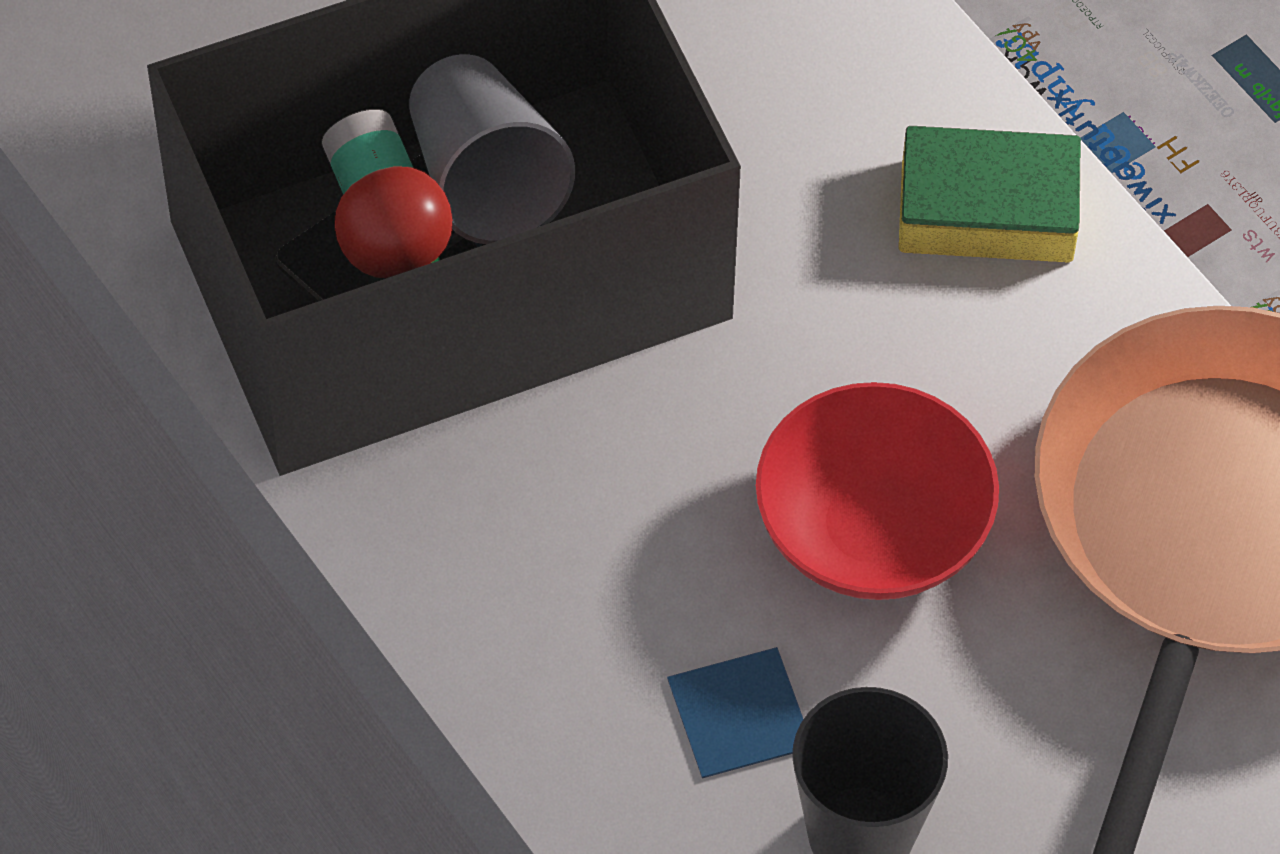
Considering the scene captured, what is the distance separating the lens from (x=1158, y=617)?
2.594 metres

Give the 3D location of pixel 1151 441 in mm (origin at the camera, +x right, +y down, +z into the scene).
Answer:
(313, 9, 2656)

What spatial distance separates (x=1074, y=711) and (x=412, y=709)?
0.625 m

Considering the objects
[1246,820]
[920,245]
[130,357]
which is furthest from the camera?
[920,245]

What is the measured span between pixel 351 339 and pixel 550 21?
0.934 feet

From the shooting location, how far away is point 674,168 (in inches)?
106.17

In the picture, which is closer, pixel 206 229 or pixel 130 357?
pixel 130 357

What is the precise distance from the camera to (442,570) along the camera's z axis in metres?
2.611

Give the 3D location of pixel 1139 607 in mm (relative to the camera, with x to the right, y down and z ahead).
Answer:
(299, 108, 2597)

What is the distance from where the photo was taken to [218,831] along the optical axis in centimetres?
256.8

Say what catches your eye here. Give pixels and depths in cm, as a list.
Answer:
- bowl (877, 490): 263.7 cm

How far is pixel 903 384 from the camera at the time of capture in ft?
8.793

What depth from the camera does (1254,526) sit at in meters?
2.626

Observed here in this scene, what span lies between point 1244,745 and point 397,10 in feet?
2.210

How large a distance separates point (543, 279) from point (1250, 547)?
45.7cm

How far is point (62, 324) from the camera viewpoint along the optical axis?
2.213 metres

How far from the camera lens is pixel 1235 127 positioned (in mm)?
3853

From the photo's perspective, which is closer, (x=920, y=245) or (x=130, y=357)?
(x=130, y=357)
